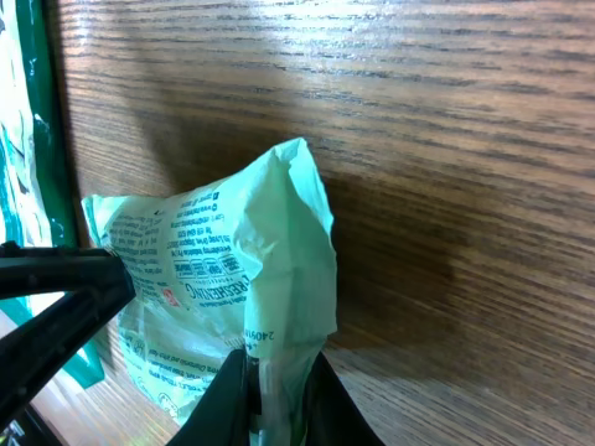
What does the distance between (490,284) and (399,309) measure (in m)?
0.022

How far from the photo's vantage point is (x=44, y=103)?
0.160 metres

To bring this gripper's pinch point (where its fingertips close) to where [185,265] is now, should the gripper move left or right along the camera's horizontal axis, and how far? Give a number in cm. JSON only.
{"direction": "left", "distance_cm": 2.6}

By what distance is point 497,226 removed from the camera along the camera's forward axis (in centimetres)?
7.7

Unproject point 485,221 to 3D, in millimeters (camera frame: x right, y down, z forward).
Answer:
(36, 0, 78)

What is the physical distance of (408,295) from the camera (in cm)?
9.4

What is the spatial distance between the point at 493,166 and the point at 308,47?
0.047m

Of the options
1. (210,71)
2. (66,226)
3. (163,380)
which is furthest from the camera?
(66,226)

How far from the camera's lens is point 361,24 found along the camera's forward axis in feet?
0.265

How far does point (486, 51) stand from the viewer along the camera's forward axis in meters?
0.070

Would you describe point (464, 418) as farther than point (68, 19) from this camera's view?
No

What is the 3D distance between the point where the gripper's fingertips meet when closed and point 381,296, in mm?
30

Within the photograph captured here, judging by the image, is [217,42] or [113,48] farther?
[113,48]

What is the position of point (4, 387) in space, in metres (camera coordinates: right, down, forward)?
(-0.089, 0.050, 0.116)

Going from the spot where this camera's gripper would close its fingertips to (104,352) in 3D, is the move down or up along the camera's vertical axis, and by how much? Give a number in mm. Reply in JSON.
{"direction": "down", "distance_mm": 41}

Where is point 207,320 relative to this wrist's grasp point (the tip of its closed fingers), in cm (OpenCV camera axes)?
(-2.0, -0.8, 1.6)

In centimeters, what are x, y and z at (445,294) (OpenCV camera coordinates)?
(3.2, 1.5, 8.8)

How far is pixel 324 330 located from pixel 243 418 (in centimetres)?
2.7

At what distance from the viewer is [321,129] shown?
94 mm

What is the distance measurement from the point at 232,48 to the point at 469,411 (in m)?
0.105

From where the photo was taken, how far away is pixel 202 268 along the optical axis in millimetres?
103

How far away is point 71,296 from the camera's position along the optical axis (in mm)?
128

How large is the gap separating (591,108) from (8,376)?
0.520ft

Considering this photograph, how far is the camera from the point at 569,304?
0.074 m

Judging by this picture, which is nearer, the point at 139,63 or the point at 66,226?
the point at 139,63

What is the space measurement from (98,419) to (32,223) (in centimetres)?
16.8

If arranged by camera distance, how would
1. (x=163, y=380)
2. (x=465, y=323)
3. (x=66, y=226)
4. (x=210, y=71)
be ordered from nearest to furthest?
(x=465, y=323), (x=210, y=71), (x=163, y=380), (x=66, y=226)
